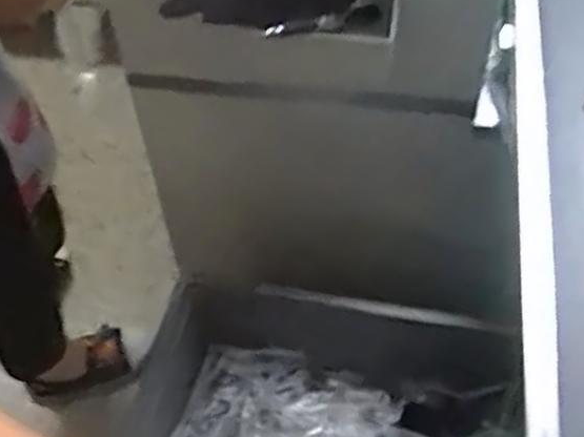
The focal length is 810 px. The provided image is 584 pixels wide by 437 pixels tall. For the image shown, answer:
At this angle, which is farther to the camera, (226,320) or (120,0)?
(226,320)

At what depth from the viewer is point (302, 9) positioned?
0.66 meters

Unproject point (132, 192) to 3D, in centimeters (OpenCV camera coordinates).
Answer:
(-38.4, -6.3, 195.6)

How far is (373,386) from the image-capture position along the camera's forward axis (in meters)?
1.01

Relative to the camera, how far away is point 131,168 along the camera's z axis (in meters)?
1.96

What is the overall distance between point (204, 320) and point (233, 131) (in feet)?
0.93

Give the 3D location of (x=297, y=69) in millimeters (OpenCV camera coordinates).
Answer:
(6, -154, 835)

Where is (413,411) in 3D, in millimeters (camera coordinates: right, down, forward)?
(148, 235, 1003)

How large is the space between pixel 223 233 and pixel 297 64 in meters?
0.25

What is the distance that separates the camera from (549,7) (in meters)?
1.15

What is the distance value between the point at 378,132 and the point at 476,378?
320 mm

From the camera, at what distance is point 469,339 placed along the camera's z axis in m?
0.92

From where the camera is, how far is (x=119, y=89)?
1899 millimetres

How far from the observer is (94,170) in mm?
2014

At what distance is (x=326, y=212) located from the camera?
0.93m

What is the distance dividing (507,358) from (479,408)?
8.9 centimetres

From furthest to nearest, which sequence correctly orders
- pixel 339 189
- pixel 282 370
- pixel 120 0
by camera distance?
pixel 282 370 → pixel 339 189 → pixel 120 0

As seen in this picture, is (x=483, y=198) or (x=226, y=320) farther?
(x=226, y=320)

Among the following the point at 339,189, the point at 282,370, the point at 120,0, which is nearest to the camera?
the point at 120,0

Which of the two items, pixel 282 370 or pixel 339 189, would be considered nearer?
pixel 339 189

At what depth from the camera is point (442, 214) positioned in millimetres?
889

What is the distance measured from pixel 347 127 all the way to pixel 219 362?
1.140 feet

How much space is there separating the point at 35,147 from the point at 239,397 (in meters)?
0.38
